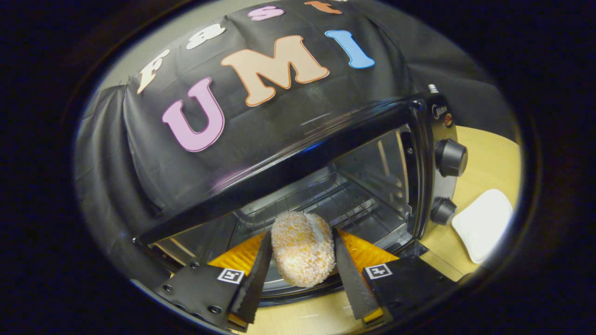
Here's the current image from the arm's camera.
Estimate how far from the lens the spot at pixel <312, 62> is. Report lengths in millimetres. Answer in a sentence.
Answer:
Relative to the camera, the spot at pixel <312, 62> sits at a depth of 438 mm.
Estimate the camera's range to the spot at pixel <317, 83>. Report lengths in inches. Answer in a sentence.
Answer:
Measured from the camera, the spot at pixel <317, 83> is 18.8 in away.
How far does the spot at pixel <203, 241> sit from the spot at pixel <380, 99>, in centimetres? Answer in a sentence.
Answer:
The estimated distance from the spot at pixel <203, 241> to the spot at pixel <380, 99> is 76.6 cm.
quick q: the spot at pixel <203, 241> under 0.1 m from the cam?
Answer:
No.
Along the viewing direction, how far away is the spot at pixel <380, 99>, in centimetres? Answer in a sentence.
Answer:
Looking through the camera, the spot at pixel <380, 99> is about 52.3 cm away.
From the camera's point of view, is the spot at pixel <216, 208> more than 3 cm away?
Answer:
Yes.
